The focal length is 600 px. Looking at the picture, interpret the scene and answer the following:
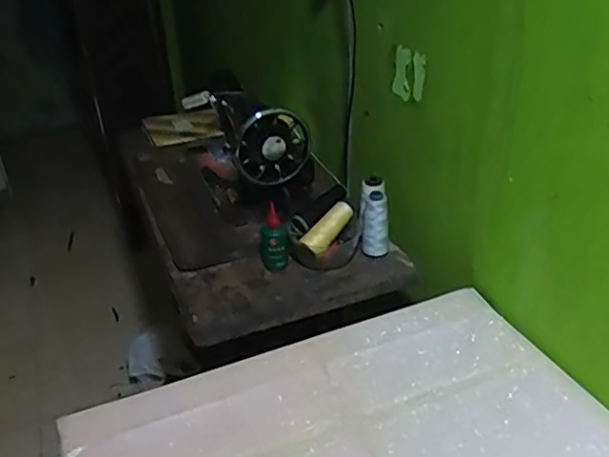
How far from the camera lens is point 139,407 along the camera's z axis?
0.76 metres

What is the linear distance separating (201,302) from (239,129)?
299 mm

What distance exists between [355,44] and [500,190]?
0.45 meters

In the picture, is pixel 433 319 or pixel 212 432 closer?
pixel 212 432

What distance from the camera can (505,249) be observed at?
85.0 cm

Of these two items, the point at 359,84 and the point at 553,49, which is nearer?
the point at 553,49

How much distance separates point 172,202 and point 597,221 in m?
0.86

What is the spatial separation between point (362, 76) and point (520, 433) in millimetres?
709

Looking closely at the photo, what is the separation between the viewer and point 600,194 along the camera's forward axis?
0.66 m

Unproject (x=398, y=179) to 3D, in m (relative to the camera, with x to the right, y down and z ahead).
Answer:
(0.173, -0.091, 1.105)

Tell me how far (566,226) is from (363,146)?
1.722ft

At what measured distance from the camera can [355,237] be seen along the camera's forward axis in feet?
3.43

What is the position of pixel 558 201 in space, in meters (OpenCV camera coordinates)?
(0.305, -0.033, 0.720)

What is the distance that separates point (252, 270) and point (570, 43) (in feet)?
1.92

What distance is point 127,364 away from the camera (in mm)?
1910

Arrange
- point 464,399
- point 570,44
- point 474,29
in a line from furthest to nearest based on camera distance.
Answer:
point 474,29, point 464,399, point 570,44

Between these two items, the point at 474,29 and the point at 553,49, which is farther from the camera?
the point at 474,29

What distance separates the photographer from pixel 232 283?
99.4 centimetres

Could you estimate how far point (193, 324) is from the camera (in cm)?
91.6

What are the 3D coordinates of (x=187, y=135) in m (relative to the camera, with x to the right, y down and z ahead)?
(-0.309, -0.246, 1.584)

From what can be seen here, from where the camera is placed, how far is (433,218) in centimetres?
100.5

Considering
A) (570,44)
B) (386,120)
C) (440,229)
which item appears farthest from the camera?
(386,120)

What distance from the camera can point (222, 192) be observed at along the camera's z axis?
120.4 cm
